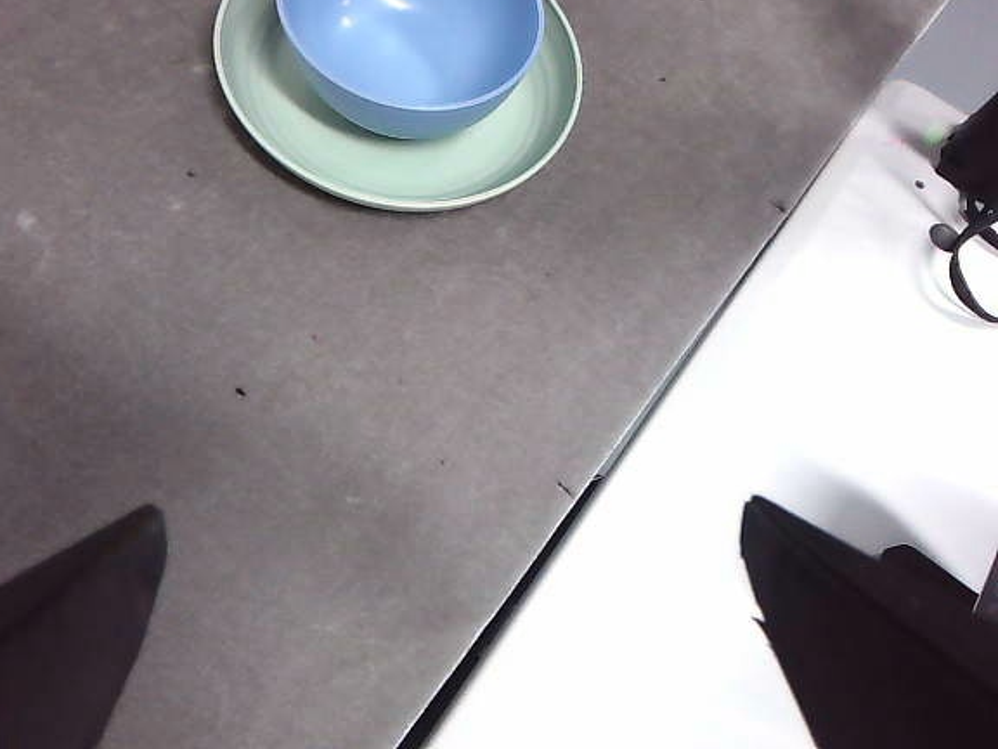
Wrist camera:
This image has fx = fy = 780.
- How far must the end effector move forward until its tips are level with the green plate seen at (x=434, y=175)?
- Something like 32.7 cm.
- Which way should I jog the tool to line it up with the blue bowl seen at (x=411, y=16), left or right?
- Should be left.
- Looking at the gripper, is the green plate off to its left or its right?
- For the green plate, it's left.
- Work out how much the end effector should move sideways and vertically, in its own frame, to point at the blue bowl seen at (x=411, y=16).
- It's 2.7 cm to the left and 8.3 cm up in the gripper's frame.
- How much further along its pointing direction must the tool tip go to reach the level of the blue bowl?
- About 39.2 cm, forward only.
